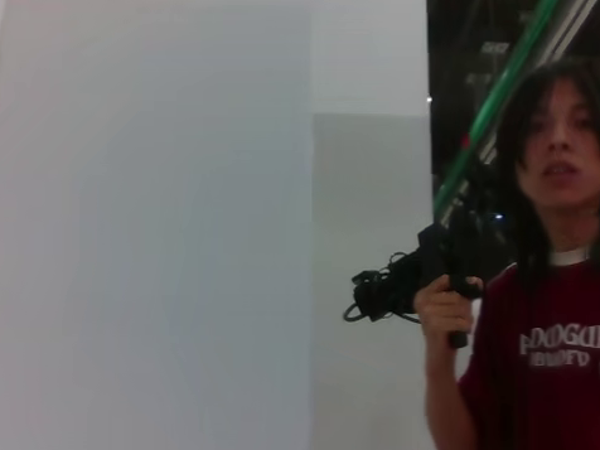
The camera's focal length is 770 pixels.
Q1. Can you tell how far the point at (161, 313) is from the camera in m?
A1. Around 0.851 m

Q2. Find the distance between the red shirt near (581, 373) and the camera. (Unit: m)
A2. Around 1.069 m

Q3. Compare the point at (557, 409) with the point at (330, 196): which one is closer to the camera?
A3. The point at (557, 409)

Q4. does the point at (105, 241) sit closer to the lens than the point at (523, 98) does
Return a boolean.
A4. True

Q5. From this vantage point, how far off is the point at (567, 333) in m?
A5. Around 1.100 m

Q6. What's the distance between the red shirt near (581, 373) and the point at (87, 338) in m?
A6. Around 0.668 m

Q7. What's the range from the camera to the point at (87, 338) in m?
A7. Around 0.837 m

